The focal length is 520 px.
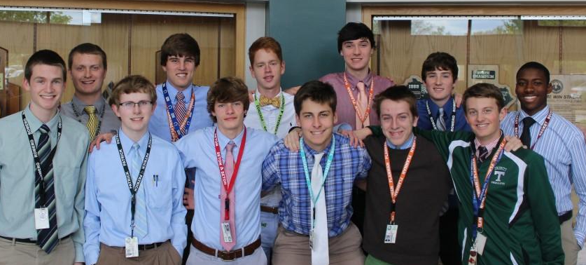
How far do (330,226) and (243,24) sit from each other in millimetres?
2034

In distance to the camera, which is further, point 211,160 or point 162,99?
point 162,99

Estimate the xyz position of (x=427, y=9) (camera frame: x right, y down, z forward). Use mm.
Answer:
(1122, -1026, 4389)

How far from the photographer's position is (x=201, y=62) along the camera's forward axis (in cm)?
444

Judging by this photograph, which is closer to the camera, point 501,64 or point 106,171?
point 106,171

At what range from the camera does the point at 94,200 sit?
2822 mm

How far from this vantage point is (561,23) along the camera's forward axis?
14.5ft

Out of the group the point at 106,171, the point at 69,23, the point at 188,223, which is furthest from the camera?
the point at 69,23

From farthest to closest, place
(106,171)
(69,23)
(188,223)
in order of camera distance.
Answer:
1. (69,23)
2. (188,223)
3. (106,171)

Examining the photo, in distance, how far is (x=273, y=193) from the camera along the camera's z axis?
3.26 metres

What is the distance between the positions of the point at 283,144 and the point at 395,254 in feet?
2.88

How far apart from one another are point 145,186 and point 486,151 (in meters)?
1.89

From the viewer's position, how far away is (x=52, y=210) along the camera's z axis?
2719 mm

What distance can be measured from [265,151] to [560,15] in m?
2.93

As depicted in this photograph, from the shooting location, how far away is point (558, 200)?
3183 mm

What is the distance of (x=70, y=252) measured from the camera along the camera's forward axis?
2.83 metres

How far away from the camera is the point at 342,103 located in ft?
12.1

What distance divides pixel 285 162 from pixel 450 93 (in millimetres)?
1385

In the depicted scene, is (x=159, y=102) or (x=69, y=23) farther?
(x=69, y=23)

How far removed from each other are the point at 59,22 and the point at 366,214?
119 inches

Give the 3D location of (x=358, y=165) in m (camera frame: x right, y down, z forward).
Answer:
(0.38, 0.19, 3.01)

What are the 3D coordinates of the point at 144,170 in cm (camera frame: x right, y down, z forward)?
(-82, 21, 284)

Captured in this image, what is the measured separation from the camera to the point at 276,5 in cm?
408
